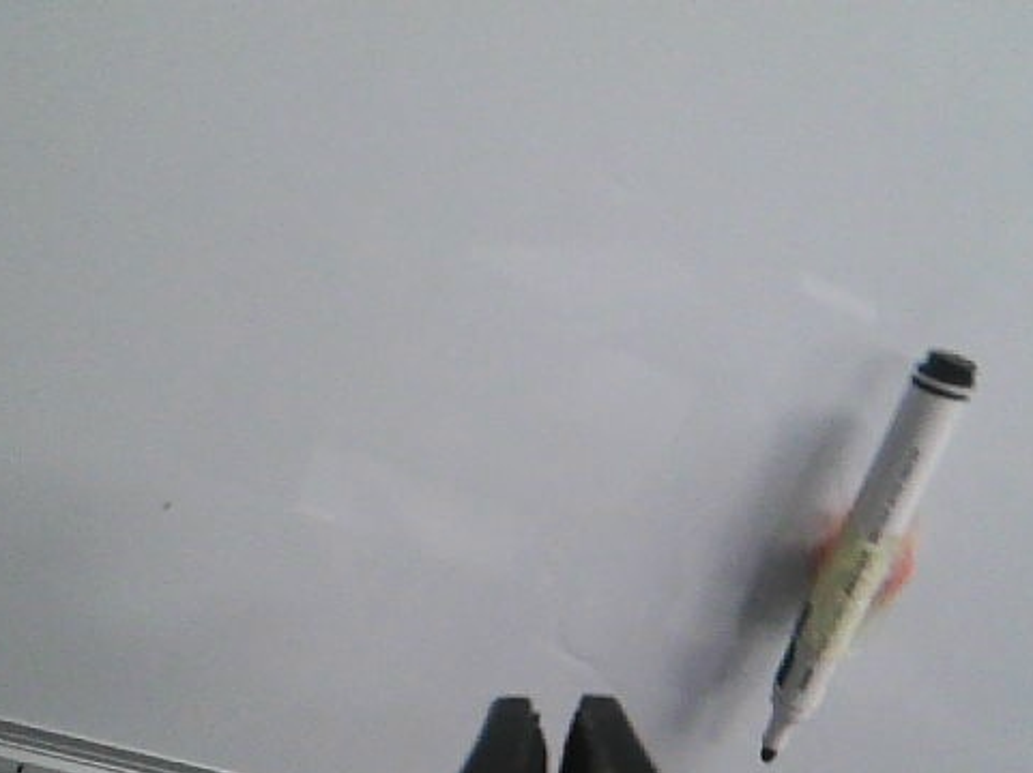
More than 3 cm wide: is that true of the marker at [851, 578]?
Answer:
No.
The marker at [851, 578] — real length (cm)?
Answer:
I make the marker at [851, 578] about 13.1 cm.
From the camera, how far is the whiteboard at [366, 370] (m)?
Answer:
It's roughly 0.260 m from the lens.
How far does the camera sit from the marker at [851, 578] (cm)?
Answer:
About 28.7 cm from the camera.
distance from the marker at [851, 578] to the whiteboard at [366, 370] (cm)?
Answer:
Best guess: 14.0 cm.
